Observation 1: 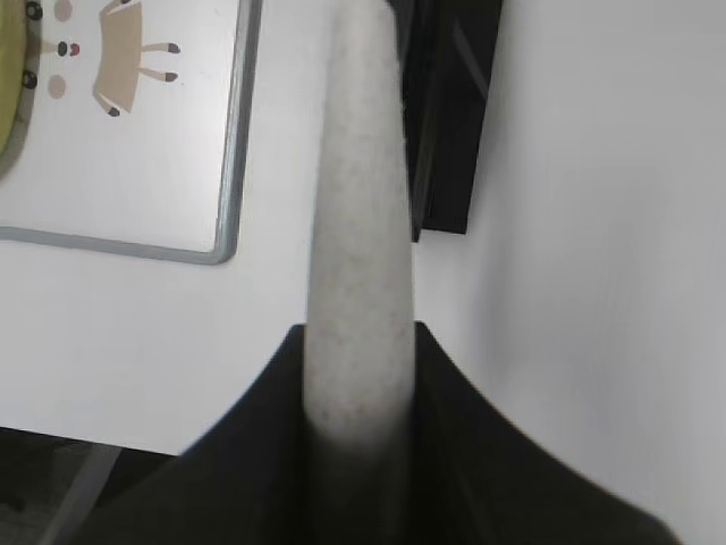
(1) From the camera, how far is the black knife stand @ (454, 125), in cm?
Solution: 30.9 cm
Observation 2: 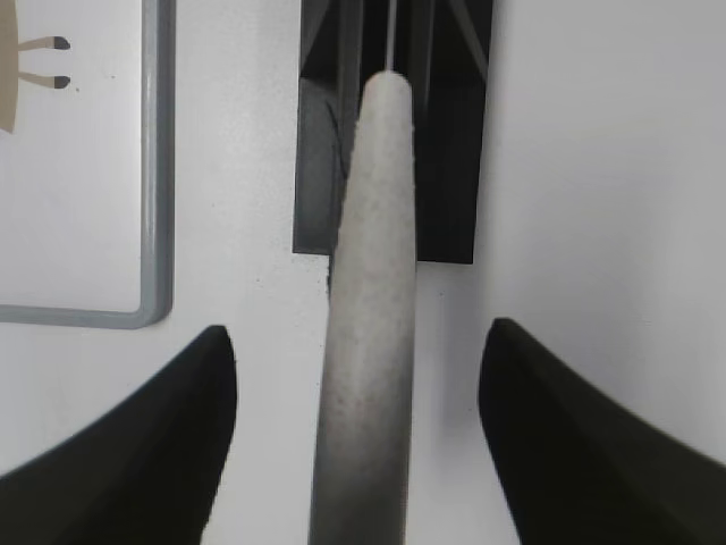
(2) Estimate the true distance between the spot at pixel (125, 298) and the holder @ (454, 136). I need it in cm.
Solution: 15.9 cm
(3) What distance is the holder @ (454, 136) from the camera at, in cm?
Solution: 23.2 cm
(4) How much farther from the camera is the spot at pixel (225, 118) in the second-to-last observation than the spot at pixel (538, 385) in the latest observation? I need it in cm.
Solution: 22.8 cm
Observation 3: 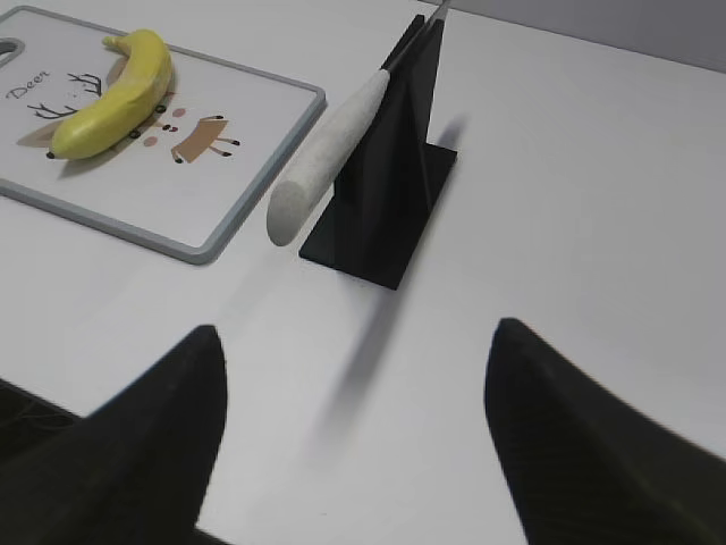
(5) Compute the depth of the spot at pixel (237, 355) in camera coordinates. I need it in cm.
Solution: 35.6 cm
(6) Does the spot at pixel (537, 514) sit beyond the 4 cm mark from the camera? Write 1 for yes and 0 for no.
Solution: 1
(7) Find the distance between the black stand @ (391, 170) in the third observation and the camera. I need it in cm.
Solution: 38.3 cm
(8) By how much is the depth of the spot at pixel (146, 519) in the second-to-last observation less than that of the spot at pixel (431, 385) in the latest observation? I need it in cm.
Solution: 27.2 cm
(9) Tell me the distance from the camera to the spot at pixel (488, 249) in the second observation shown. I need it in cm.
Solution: 24.2 cm
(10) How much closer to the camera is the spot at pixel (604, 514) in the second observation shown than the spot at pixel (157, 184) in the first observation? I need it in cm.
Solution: 25.9 cm
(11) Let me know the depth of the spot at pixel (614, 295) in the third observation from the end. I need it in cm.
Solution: 31.7 cm
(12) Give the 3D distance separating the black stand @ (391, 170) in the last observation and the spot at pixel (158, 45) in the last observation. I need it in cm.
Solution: 27.6 cm
